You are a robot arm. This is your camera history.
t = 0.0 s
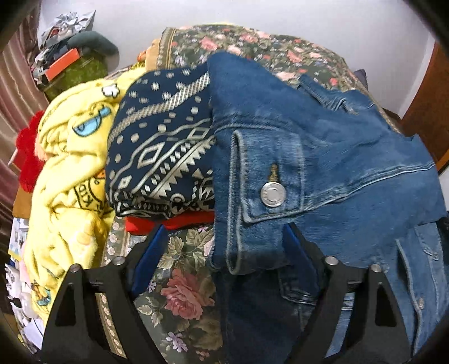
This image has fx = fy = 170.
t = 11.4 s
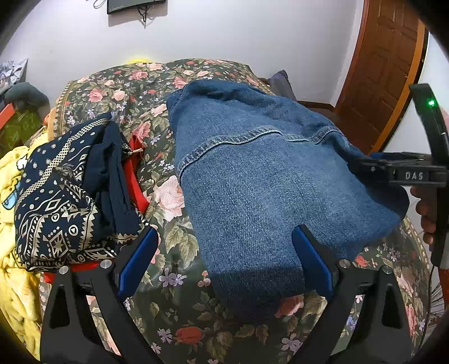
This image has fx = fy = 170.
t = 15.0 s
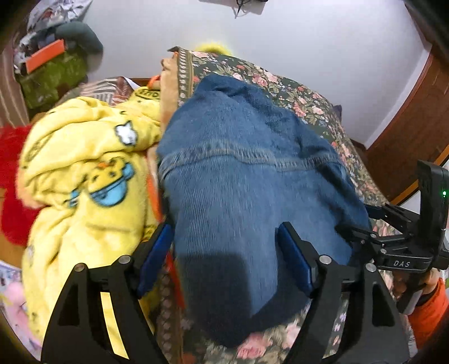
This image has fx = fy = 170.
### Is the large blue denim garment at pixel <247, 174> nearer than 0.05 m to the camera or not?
nope

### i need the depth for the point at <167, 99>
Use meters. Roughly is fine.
Judging by eye, the point at <167, 99> is 0.30 m from the camera.

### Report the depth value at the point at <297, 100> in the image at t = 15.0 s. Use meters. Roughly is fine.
The distance from the camera to the point at <297, 100> in the image at t = 15.0 s is 0.50 m.

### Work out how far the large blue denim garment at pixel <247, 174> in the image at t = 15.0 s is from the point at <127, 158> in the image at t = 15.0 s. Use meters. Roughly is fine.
The straight-line distance between the large blue denim garment at pixel <247, 174> in the image at t = 15.0 s and the point at <127, 158> in the image at t = 15.0 s is 0.18 m.

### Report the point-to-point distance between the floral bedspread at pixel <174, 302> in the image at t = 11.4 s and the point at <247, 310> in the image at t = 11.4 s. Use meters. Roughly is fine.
The point at <247, 310> in the image at t = 11.4 s lies at a distance from the floral bedspread at pixel <174, 302> in the image at t = 11.4 s of about 0.06 m.

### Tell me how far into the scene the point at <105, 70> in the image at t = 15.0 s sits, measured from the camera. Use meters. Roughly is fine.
The distance between the lens and the point at <105, 70> in the image at t = 15.0 s is 0.90 m.

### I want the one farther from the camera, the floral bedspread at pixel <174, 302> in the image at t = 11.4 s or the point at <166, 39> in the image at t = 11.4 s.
Out of the floral bedspread at pixel <174, 302> in the image at t = 11.4 s and the point at <166, 39> in the image at t = 11.4 s, the one further from the camera is the point at <166, 39> in the image at t = 11.4 s.

